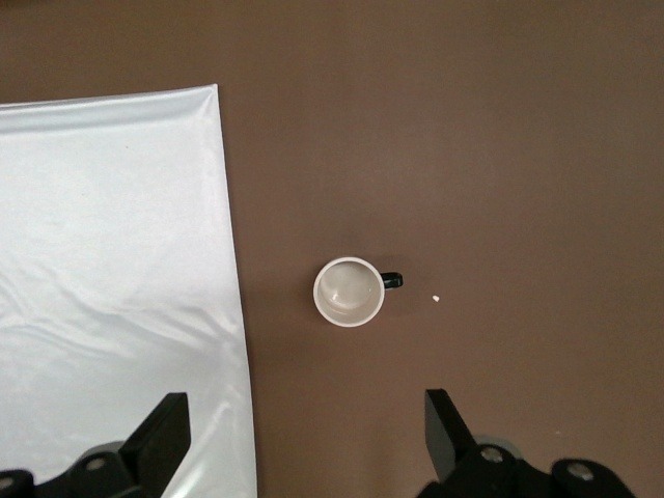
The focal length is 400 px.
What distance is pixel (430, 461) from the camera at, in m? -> I'd say 0.64 m.
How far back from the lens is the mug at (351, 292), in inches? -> About 25 in.
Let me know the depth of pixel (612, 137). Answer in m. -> Pixel (612, 137) sits about 0.60 m away.
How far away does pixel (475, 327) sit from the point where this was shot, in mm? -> That's 627 mm.
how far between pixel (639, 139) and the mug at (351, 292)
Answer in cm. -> The distance is about 50 cm.
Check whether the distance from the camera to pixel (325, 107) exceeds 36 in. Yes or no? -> no
